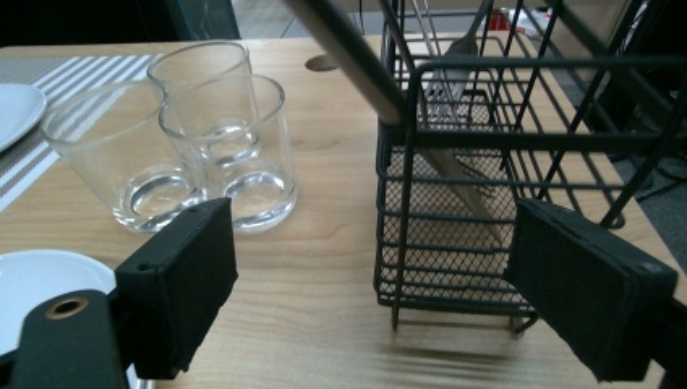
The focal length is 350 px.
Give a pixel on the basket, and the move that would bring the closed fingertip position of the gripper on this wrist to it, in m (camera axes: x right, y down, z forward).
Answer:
(486, 162), offset (0.103, -0.031, 0.160)

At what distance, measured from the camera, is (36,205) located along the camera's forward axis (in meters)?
0.283

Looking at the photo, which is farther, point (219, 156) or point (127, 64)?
point (127, 64)

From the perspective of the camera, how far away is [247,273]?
8.75 inches

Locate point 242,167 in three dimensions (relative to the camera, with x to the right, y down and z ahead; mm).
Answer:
(-58, -15, 203)

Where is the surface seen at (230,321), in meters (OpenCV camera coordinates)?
(-0.063, 0.073, 0.200)

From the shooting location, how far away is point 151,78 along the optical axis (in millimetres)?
237

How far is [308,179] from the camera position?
28.1 centimetres

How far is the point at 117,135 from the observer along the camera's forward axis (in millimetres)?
193

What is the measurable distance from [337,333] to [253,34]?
247.3 centimetres

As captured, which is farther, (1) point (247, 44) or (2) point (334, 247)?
(1) point (247, 44)

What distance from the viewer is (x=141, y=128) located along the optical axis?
0.655ft

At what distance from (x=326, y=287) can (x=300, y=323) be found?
1.02 inches

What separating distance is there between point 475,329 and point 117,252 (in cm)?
23.5

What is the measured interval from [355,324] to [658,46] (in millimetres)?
1414

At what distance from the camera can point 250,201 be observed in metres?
0.226

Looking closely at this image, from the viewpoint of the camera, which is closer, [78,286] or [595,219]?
[78,286]

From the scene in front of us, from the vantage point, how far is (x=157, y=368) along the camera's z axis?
6.7cm
